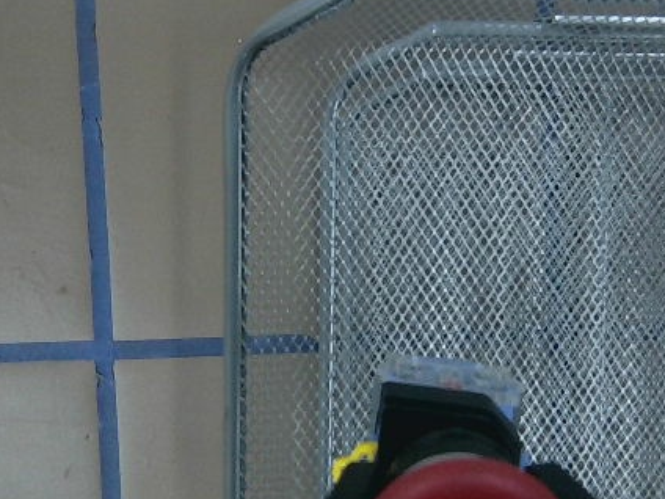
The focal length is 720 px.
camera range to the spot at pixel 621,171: 352 millimetres
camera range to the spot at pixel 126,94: 380 millimetres
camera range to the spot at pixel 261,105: 377 millimetres
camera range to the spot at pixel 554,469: 149 millimetres
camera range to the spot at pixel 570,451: 362 millimetres
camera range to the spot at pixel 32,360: 395 millimetres
